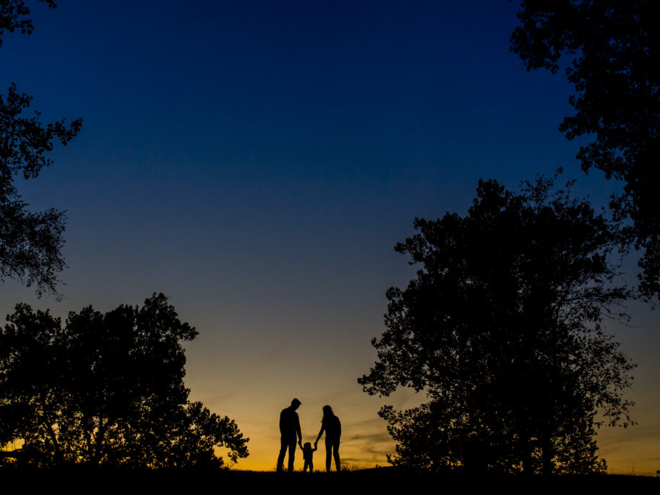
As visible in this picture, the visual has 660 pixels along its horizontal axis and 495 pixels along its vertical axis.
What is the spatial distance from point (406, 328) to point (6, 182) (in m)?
18.6

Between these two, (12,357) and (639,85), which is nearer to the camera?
(639,85)

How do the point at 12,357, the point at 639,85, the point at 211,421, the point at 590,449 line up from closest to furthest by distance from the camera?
the point at 639,85
the point at 590,449
the point at 12,357
the point at 211,421

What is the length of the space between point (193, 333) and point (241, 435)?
10.7 metres

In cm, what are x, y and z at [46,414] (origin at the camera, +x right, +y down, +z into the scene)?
(-1729, 1014, 3051)

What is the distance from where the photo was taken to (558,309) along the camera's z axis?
2445cm

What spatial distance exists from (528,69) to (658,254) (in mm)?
6928

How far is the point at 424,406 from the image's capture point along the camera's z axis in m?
25.9

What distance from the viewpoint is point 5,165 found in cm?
1550

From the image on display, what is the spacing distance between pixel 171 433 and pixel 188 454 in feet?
5.83

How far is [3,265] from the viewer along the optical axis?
15858 mm

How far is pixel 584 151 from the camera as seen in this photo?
15633mm

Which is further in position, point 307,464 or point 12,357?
point 12,357

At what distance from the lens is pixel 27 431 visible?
30.2 m

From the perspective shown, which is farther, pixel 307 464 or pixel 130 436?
pixel 130 436

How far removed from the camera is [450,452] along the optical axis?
82.0 feet

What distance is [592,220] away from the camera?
24.2m

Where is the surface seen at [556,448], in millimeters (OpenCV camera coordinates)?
(10677, 9486, 24042)

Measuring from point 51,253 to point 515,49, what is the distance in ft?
54.1

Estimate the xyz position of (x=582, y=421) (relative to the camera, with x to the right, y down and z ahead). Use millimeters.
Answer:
(11726, 8068, 23619)

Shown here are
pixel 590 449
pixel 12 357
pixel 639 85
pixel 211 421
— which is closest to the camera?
pixel 639 85

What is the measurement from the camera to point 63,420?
30.9 metres

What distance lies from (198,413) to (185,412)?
7.14 ft
